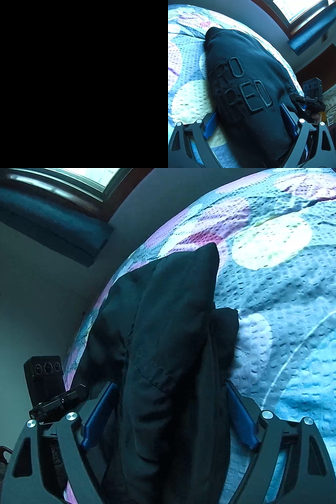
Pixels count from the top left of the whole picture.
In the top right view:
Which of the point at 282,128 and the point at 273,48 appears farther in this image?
the point at 273,48

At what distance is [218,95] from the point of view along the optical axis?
3.39 inches

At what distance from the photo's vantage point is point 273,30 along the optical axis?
679 millimetres

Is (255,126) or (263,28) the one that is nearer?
(255,126)

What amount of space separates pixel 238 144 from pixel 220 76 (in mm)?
85

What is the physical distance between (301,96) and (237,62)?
0.175 m

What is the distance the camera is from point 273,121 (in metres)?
0.072

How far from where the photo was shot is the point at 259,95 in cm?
8.1

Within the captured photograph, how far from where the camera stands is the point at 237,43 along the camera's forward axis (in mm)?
113

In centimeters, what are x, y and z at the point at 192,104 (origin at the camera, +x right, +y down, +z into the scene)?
(-7.9, 2.7, 8.1)

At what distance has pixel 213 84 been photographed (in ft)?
0.309

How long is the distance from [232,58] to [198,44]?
0.382 ft

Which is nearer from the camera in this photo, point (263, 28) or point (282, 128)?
point (282, 128)

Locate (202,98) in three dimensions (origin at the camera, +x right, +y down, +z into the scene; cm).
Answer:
(-7.0, 2.0, 9.7)

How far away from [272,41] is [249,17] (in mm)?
425

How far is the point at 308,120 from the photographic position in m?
0.186

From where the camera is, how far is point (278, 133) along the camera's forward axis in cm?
6.5
